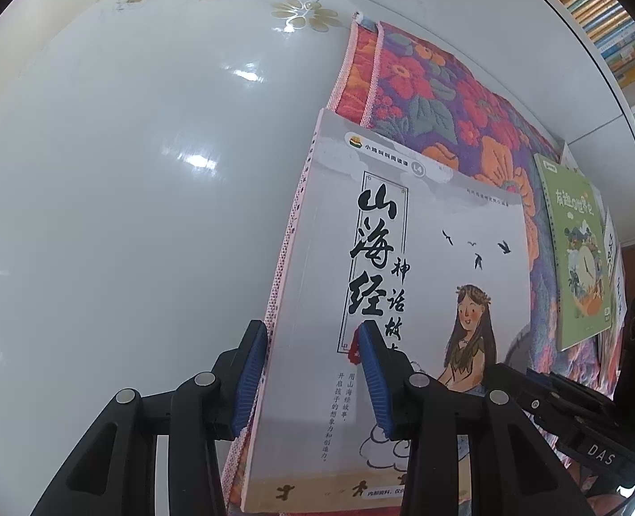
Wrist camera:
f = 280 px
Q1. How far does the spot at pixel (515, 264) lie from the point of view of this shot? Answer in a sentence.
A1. The z-distance from the camera to the spot at pixel (515, 264) is 164 millimetres.

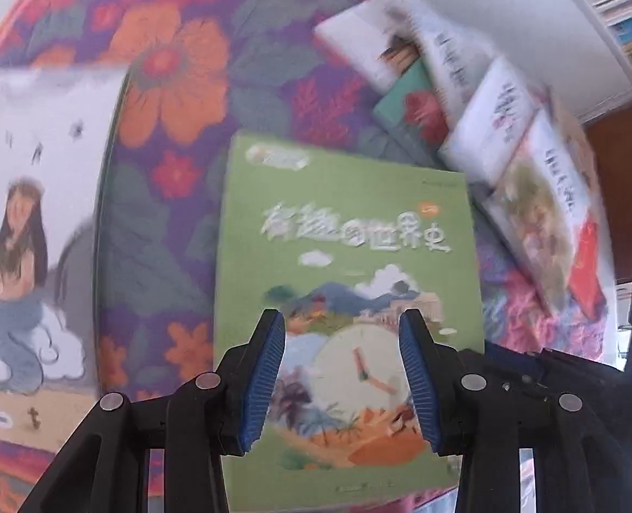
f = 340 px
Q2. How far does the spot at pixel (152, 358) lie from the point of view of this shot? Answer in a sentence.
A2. The z-distance from the camera to the spot at pixel (152, 358) is 156 millimetres.

